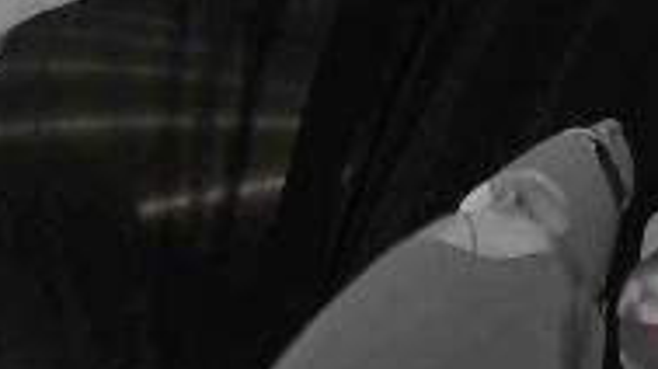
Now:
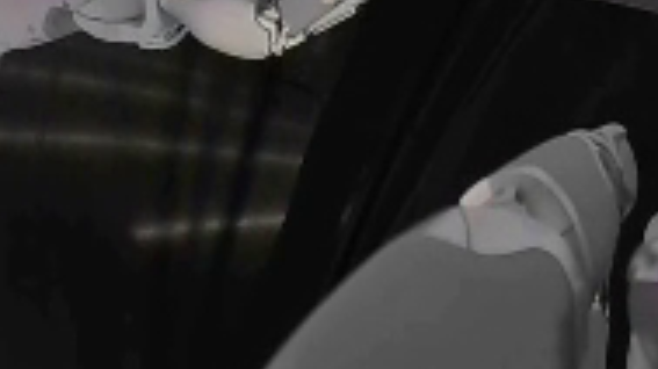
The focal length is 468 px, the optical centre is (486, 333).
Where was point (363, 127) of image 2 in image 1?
[362, 75]
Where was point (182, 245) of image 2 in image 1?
[186, 217]
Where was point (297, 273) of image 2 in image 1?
[305, 231]
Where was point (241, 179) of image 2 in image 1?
[240, 146]
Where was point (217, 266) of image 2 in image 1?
[222, 233]
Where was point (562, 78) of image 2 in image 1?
[561, 1]
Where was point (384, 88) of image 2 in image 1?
[380, 34]
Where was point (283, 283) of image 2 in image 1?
[291, 243]
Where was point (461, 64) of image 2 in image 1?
[457, 0]
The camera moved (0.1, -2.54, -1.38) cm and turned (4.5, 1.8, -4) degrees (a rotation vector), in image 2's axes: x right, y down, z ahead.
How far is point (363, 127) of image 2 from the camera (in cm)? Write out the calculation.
In image 1: (362, 75)
Lens distortion: too large to triangulate
Estimated depth ≈ 95.4 cm
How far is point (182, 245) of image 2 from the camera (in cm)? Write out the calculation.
In image 1: (186, 217)
Lens distortion: too large to triangulate
Estimated depth ≈ 87.1 cm
